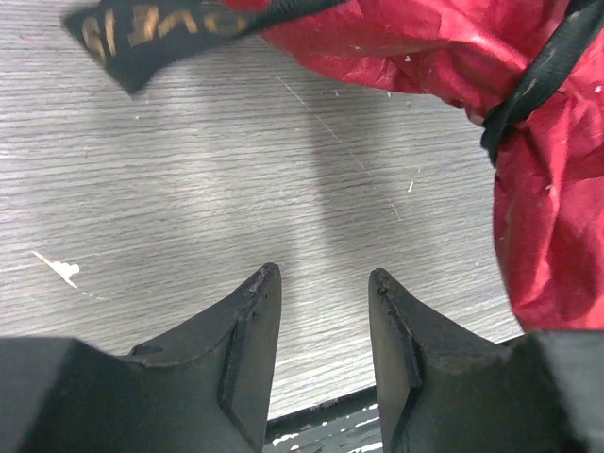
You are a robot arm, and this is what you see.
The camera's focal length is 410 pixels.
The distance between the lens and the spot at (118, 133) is 7.9 in.
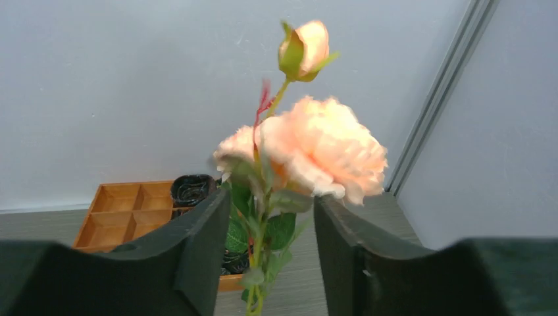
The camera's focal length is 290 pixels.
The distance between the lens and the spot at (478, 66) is 20.4 in.
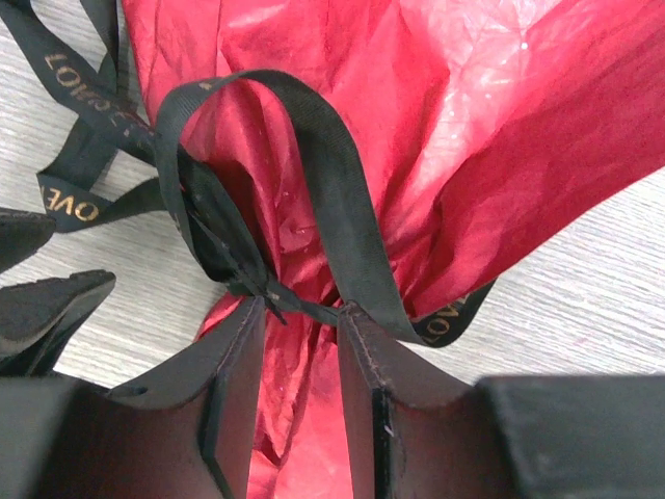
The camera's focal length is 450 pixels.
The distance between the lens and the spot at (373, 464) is 2.6 in.
